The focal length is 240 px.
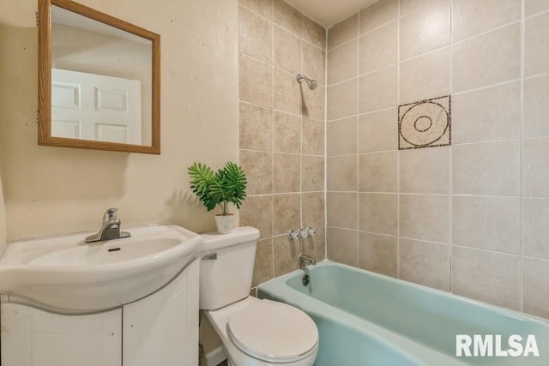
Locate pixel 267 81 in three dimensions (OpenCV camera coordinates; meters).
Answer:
(-0.05, -0.67, 1.60)

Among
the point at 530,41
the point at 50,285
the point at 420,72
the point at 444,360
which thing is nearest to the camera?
the point at 50,285

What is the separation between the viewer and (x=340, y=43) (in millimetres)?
1904

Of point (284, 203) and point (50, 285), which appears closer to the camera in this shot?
point (50, 285)

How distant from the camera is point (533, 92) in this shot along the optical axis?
1.14 metres

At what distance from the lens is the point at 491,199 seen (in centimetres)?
126

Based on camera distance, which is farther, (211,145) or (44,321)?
(211,145)

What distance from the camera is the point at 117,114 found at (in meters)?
1.03

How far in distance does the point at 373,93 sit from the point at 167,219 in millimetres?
1561

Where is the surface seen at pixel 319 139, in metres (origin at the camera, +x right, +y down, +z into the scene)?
(0.36, -0.35, 1.95)

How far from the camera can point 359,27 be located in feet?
5.84

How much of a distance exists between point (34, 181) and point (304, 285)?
1.57 m

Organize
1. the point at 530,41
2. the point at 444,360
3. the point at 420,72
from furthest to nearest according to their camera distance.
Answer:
1. the point at 420,72
2. the point at 530,41
3. the point at 444,360

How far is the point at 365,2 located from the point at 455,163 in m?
1.26

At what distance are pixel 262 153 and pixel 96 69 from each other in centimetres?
92

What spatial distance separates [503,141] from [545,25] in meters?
0.54

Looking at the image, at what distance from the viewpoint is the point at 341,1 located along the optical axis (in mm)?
1682

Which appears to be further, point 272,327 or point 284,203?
point 284,203

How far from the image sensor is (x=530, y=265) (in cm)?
116

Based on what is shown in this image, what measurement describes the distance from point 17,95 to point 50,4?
34 cm

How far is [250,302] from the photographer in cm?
128

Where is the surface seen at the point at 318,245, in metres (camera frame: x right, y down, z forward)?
(0.36, 0.51, 1.96)

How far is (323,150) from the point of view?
6.54 ft
